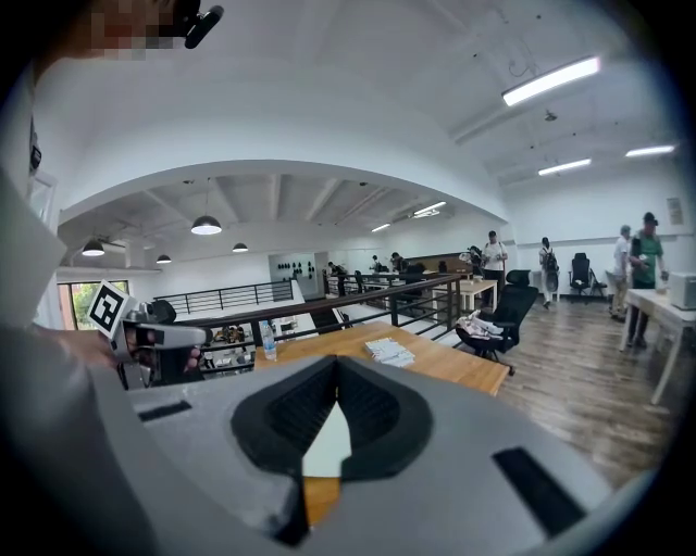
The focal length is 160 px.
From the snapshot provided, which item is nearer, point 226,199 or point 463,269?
point 226,199

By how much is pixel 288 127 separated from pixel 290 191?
12.246 feet

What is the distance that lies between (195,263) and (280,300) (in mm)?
3804

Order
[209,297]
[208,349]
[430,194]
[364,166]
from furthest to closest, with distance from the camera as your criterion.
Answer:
[209,297] → [430,194] → [364,166] → [208,349]

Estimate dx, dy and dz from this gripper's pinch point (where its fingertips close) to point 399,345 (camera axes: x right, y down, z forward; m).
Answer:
(0.344, 0.331, 0.733)

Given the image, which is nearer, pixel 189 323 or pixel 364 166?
pixel 189 323

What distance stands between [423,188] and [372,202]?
3.56 meters

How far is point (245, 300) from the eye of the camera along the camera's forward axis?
6249 millimetres

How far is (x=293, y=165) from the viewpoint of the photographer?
1204 millimetres

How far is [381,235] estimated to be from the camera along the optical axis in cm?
751.8

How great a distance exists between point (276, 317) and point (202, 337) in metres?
1.07

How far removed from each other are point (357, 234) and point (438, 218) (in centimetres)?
341.3

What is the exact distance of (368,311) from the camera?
4.29 metres

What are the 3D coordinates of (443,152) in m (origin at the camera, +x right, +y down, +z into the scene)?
(1.689, -2.017, 2.016)

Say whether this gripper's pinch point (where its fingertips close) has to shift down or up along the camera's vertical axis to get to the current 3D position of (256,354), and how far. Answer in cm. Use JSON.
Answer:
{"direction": "down", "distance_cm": 43.3}

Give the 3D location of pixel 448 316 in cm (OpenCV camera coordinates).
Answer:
(168.3, 61.2, 220.9)

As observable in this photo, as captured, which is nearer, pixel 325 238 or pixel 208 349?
pixel 208 349

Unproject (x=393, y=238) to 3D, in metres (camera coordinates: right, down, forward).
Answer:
(2.603, -1.850, 7.545)

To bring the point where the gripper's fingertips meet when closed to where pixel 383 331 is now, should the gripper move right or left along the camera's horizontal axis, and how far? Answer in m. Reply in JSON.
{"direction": "right", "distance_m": 0.334}

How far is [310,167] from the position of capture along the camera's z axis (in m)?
1.28

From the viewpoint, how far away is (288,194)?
4651 mm

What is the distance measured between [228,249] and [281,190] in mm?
3204

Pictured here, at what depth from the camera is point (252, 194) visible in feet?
13.76

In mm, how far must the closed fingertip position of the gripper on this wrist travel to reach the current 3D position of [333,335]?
1130

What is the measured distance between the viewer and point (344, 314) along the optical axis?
5790 mm

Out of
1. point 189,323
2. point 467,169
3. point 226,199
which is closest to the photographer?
point 189,323

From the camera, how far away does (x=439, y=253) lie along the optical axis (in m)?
5.62
